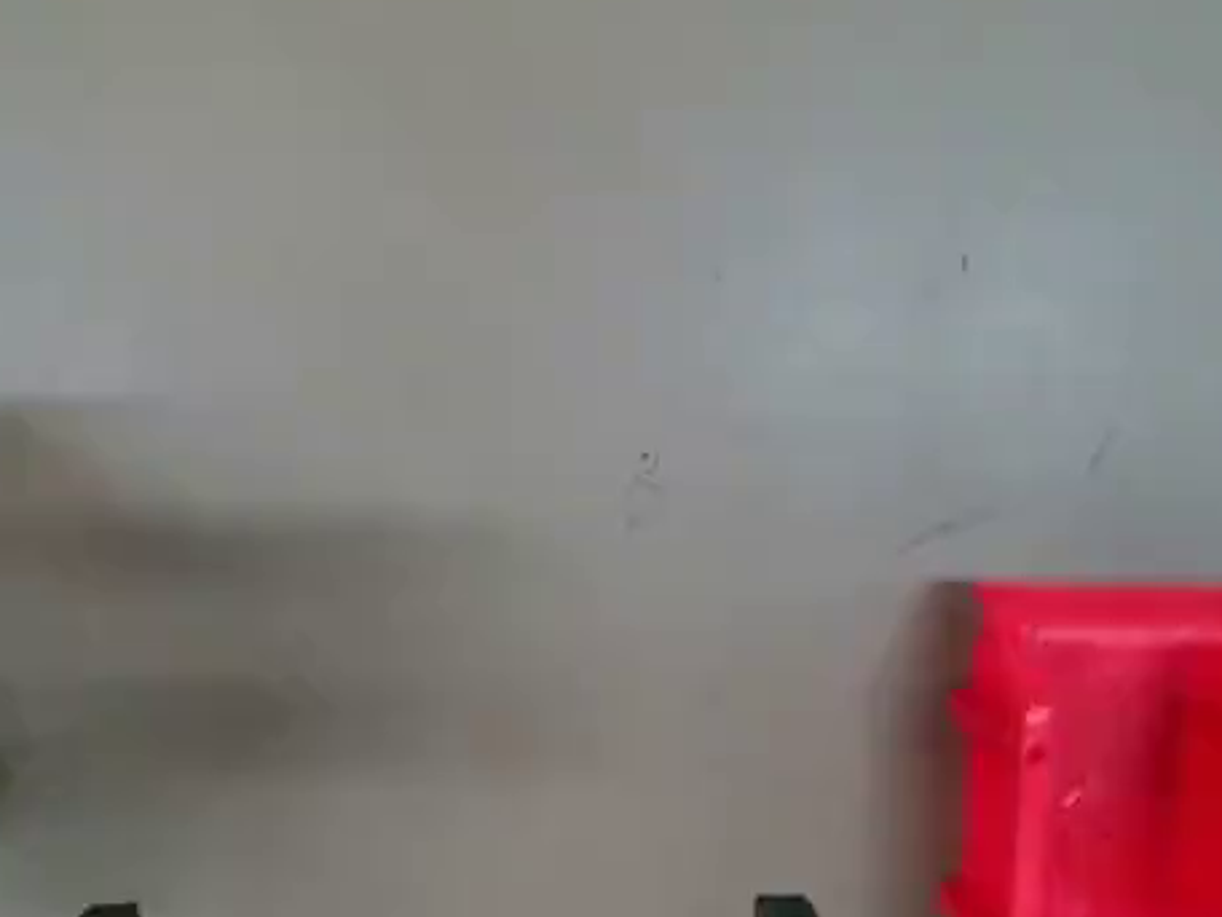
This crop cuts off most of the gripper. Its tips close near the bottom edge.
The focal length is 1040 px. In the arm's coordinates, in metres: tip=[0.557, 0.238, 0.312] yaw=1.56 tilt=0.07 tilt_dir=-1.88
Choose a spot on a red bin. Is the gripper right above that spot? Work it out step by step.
Red bin: at (1150, 725)
Spot straight below the gripper: (543, 600)
Offset right in the picture ≈ 0.262 m
Offset up in the picture ≈ -0.054 m
Picture right, in the arm's axes = (cos(yaw), sin(yaw)) = (cos(1.56), sin(1.56)) = (0.011, 1.000)
Picture up, in the arm's axes = (-sin(yaw), cos(yaw)) = (-1.000, 0.011)
Move = offset right * picture right + offset up * picture up = 0.262 * (0.011, 1.000) + (-0.054) * (-1.000, 0.011) = (0.057, 0.261) m
Target = tip + move = (0.557, 0.238) + (0.057, 0.261) = (0.614, 0.499) m
Length of the move = sqrt(0.057^2 + 0.261^2) = 0.267 m
Lined up (within 0.02 m)? 0.267 >= 0.02, so no
